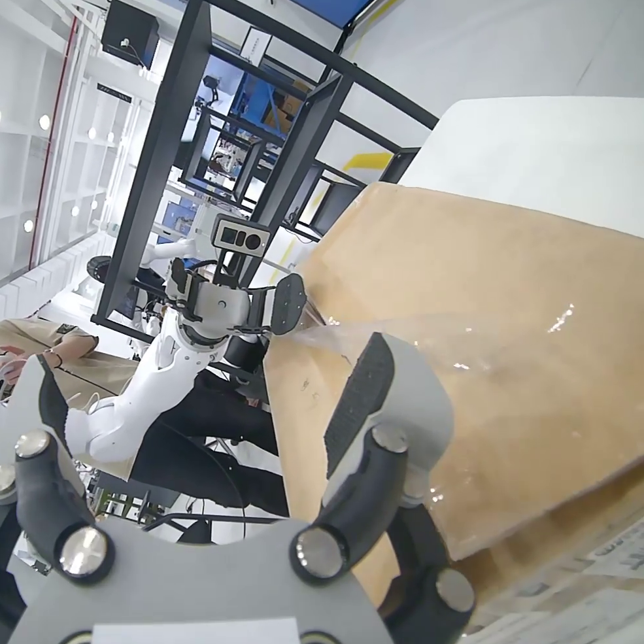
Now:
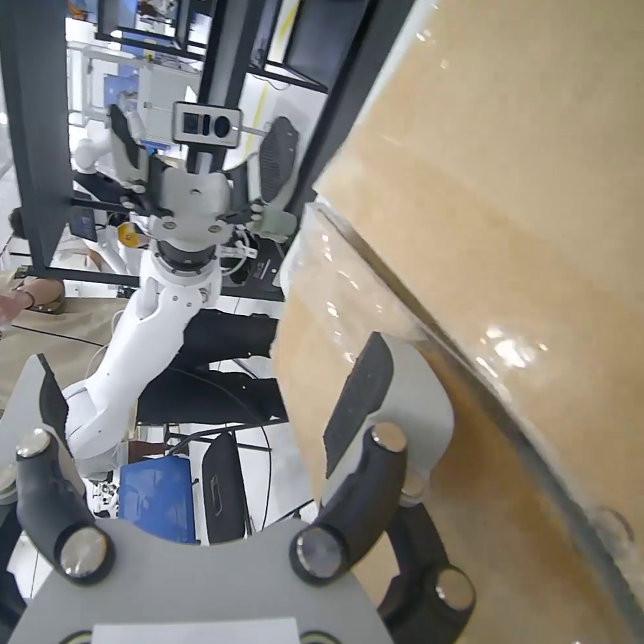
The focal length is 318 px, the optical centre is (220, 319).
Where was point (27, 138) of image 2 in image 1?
[131, 231]
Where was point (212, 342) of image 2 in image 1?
[212, 416]
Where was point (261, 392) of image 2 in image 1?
[245, 477]
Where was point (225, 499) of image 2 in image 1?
hidden
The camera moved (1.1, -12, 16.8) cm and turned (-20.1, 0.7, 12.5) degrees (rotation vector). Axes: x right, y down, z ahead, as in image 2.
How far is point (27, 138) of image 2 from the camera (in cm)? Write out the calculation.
Match in image 1: (131, 231)
Lens distortion: too large to triangulate
Depth by eye ~ 48.0 cm
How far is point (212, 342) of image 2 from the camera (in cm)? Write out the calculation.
Match in image 1: (212, 416)
Lens distortion: small
Corrected for the turn = (212, 416) rotated by (20.1, -0.7, -12.5) degrees = (217, 302)
Parallax in y = 302 - 342 = -40 px
Pixels from centre = 302 - 319 = -17 px
Depth = (focal length * move down - pixels from centre * move ahead) / parallax = (318 * (-12) - (-17) * 16.8) / (-40) = (-3816 - (-285.6)) / (-40) = -3530.4 / (-40) = 88.3 cm
